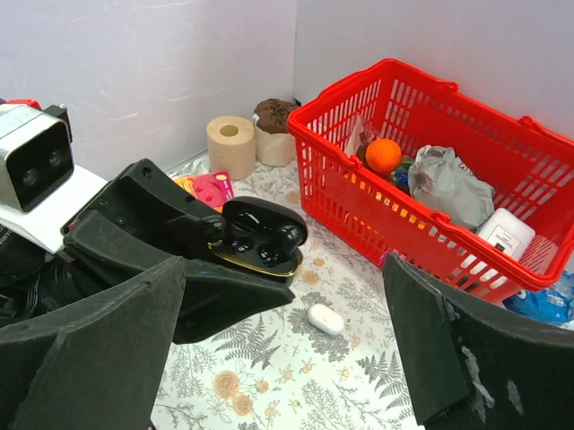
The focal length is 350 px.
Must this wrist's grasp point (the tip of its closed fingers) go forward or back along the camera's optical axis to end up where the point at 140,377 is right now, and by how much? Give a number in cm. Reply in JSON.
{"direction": "back", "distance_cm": 4.6}

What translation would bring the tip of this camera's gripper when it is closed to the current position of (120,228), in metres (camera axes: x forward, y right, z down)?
(0.045, -0.091, -0.014)

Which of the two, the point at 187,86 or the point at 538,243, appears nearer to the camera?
the point at 538,243

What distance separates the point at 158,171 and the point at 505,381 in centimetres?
21.5

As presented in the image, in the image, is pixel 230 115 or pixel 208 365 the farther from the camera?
pixel 230 115

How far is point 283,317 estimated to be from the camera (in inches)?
24.68

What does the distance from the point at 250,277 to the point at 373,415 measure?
45.8cm

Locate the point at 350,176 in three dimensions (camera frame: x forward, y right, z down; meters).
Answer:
(0.565, 0.101, -0.067)

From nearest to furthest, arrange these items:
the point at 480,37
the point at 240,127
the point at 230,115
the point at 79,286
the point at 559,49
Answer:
the point at 79,286, the point at 559,49, the point at 480,37, the point at 240,127, the point at 230,115

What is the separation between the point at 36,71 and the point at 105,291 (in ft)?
2.124

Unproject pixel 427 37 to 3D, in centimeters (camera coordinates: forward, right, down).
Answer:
(67.2, 27.0, -35.1)

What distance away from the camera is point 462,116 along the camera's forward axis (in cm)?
68.2

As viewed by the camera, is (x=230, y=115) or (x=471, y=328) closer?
(x=471, y=328)

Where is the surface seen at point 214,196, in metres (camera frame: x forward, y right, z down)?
(0.741, -0.152, -0.047)

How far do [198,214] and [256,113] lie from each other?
61.5 cm

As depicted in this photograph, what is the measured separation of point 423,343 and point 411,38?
2.432 feet

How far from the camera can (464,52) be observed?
641 mm

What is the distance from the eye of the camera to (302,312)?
25.02 inches

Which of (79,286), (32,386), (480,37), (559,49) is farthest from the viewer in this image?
(480,37)

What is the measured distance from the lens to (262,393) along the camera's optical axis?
0.549m

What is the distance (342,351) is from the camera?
595 millimetres

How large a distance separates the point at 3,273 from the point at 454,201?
649 mm

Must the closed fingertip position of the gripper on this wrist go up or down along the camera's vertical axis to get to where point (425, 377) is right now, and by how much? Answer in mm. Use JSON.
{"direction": "down", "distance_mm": 28}

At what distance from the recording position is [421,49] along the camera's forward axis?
69.5 cm

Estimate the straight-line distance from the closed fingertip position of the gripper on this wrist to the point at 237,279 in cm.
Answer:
5.6

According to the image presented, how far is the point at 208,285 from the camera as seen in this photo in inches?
7.83

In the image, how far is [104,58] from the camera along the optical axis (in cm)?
62.9
